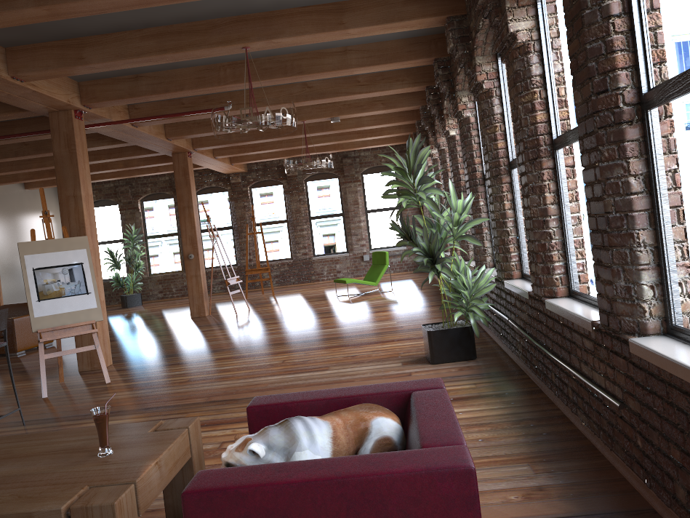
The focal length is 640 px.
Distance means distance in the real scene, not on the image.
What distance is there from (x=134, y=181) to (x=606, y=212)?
15601mm

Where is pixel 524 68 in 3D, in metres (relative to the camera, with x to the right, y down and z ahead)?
(1.21, -1.28, 4.27)

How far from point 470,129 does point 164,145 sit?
582 cm

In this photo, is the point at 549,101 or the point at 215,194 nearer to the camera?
the point at 549,101

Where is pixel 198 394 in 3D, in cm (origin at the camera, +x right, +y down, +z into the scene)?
(-130, 120, 579)

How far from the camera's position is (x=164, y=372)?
7.04 metres

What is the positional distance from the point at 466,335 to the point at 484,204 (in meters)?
1.91

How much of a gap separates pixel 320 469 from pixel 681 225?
1716mm

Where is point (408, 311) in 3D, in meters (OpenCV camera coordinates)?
(0.94, 0.77, 9.57)

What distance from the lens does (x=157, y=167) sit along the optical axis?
49.0ft

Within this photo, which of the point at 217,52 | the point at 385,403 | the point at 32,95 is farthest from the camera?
the point at 32,95

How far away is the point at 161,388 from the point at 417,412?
4.37m

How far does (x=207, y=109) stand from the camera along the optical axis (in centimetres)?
823

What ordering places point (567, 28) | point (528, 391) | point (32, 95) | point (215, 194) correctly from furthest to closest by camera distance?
point (215, 194) > point (32, 95) > point (528, 391) > point (567, 28)

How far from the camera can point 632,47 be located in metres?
2.74

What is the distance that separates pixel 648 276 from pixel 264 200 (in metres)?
14.6

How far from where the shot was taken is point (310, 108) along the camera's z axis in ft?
33.7

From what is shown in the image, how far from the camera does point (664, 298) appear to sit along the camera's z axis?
2.78 metres

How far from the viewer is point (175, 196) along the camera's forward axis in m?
16.8

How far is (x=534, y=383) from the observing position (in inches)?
190

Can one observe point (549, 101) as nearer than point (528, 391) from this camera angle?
Yes

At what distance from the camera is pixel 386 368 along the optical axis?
5.94m

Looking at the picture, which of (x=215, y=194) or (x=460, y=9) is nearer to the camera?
(x=460, y=9)
